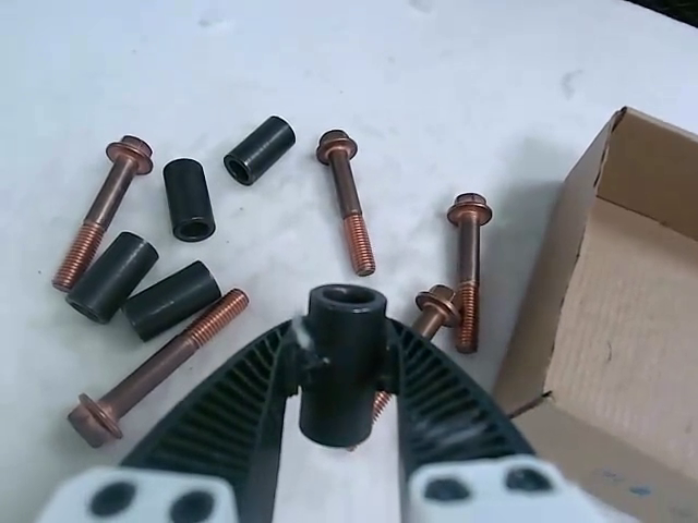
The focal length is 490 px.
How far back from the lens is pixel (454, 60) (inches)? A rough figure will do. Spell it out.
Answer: Thirteen inches
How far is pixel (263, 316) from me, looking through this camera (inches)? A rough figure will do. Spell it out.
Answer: Eight inches
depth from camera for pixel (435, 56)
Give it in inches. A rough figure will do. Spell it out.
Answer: Twelve inches
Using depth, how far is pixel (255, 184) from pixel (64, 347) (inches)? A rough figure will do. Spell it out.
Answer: Four inches
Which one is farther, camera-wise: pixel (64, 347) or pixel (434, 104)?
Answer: Pixel (434, 104)
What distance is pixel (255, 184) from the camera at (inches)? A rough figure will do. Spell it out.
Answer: Ten inches
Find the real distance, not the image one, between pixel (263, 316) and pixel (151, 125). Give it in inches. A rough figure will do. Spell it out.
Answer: Five inches
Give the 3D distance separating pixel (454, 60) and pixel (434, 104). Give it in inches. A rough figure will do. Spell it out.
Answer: Two inches
